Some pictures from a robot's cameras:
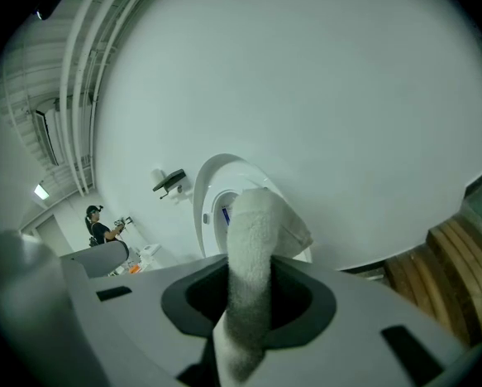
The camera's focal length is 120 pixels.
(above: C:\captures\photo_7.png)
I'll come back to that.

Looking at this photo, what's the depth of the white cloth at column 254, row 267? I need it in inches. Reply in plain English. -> I'd estimate 3.2in.
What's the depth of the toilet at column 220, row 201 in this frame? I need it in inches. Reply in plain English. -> The depth is 18.0in.
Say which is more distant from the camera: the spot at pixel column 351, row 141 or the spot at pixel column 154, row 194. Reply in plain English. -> That would be the spot at pixel column 154, row 194.
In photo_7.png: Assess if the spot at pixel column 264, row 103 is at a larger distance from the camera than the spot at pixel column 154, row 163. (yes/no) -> No.
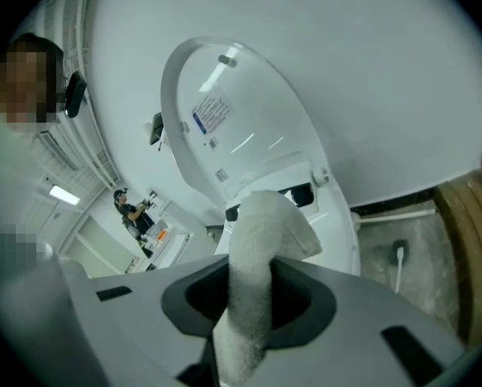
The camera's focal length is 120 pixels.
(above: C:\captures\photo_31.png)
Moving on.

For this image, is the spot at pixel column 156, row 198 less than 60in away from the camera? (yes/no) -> No.
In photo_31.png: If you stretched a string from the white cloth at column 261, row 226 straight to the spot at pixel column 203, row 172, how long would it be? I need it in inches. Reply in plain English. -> They're about 16.4in apart.
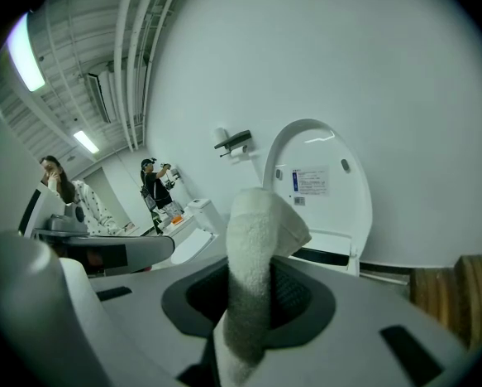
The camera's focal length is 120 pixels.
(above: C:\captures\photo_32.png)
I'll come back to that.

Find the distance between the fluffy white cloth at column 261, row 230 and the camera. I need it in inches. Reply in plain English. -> I'd estimate 3.5in.
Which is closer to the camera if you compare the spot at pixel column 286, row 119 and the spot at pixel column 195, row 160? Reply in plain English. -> The spot at pixel column 286, row 119 is nearer.
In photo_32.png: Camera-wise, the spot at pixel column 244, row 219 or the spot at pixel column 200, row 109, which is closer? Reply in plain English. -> That would be the spot at pixel column 244, row 219.
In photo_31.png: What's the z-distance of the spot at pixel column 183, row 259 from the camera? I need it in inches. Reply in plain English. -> Depth: 34.6in.
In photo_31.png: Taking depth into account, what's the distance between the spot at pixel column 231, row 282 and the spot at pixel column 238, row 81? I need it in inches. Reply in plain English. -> It's about 13.8in.
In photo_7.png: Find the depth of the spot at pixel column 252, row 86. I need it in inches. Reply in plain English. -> Estimated at 15.3in.
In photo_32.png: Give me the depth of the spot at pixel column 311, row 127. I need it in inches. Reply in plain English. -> 14.5in from the camera.
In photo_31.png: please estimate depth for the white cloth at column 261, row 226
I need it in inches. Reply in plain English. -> Around 3.5in.
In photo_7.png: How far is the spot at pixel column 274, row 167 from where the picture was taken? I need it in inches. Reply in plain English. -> It's about 19.6in away.
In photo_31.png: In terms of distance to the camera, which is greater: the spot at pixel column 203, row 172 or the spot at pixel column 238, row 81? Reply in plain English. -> The spot at pixel column 203, row 172 sits farther back.
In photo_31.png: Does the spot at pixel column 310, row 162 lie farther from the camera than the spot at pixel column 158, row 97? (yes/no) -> No.
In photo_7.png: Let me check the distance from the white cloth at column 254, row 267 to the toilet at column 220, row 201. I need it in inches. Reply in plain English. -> I get 15.2in.
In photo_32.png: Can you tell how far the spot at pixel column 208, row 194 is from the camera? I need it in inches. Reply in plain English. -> The camera is 63.6in from the spot at pixel column 208, row 194.
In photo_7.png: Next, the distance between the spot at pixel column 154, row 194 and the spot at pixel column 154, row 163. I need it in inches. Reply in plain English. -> 12.3in
